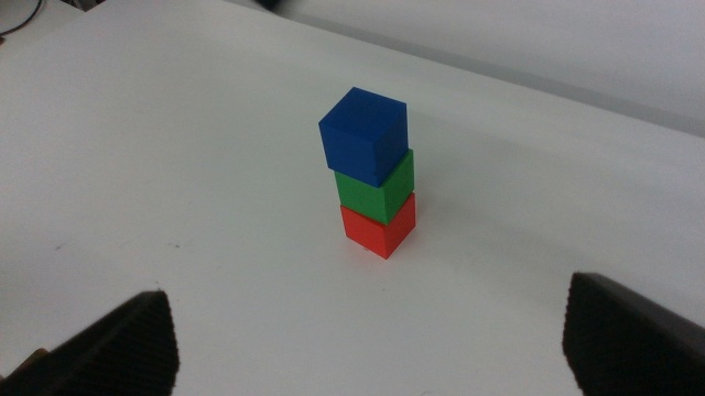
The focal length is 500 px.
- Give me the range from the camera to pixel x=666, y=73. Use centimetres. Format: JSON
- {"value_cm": 57.3}
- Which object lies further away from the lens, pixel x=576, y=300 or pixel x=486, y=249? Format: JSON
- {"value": "pixel x=486, y=249"}
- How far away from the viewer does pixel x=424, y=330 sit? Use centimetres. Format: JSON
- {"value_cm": 42.1}
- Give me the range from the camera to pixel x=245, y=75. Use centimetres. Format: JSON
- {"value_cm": 67.7}
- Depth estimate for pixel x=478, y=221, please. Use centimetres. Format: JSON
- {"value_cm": 48.6}
